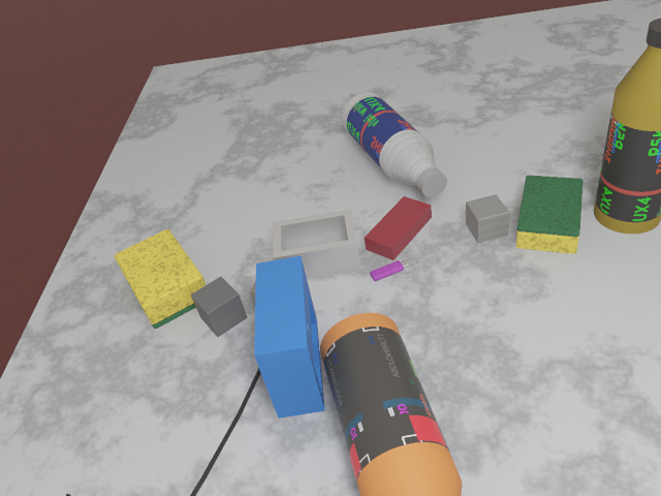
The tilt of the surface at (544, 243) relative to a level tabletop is 90 degrees.
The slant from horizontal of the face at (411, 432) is 17 degrees.
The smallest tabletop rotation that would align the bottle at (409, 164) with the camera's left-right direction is 67 degrees.
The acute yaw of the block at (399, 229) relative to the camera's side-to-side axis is 53 degrees.
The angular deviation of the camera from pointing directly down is 48 degrees.
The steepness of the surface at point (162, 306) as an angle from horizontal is 90 degrees.
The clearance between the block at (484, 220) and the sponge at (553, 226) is 0.9 centimetres.
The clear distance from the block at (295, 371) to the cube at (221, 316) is 3.3 centimetres.
